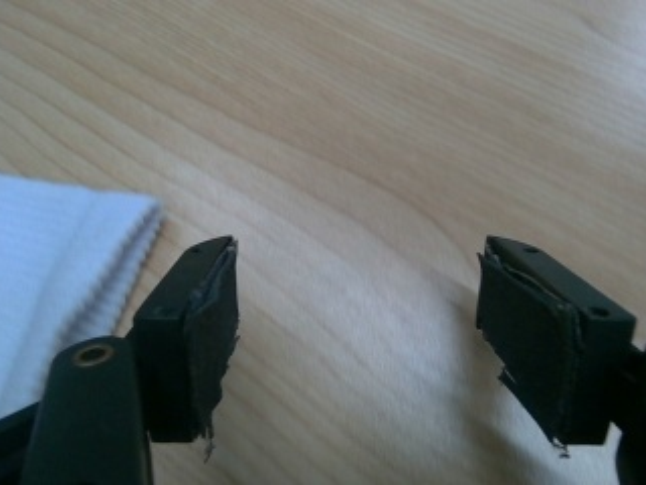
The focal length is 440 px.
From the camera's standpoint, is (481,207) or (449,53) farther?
(449,53)

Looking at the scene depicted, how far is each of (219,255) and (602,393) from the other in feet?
0.230

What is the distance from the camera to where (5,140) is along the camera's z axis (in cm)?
15.6

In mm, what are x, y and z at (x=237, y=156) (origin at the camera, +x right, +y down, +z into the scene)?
(-28, -28, 143)

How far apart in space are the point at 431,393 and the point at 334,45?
0.407 ft

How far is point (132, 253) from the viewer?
0.123 meters

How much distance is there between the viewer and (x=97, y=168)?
0.480 feet

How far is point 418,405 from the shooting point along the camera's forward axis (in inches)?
4.21

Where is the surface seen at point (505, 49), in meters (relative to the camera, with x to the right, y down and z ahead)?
(0.064, -0.068, 0.153)

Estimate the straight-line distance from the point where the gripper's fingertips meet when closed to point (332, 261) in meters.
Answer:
0.014

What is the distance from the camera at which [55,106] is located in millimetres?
161

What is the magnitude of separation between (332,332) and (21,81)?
15.6cm

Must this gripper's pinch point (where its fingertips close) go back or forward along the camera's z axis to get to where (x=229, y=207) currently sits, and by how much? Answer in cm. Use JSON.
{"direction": "forward", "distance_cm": 2.3}

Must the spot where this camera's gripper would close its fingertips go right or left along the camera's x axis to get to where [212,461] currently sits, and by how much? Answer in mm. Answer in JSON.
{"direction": "left", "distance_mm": 35}

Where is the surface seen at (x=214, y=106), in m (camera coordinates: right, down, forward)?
(-0.038, -0.048, 0.154)

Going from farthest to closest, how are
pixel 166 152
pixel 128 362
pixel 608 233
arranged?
1. pixel 166 152
2. pixel 608 233
3. pixel 128 362

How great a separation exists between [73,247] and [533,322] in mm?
115

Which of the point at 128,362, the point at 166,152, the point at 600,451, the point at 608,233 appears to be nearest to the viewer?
the point at 128,362

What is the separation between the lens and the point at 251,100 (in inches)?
6.04

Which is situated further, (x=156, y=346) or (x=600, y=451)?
(x=600, y=451)

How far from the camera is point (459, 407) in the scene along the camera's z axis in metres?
0.106

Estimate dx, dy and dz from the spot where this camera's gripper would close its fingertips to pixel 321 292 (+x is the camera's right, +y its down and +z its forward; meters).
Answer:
(-0.008, 0.005, 0.009)

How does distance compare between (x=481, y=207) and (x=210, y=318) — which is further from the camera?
(x=481, y=207)

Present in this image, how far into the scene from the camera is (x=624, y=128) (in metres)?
0.135

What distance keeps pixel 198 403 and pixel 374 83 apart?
0.397 feet

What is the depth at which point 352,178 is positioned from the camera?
0.136 metres
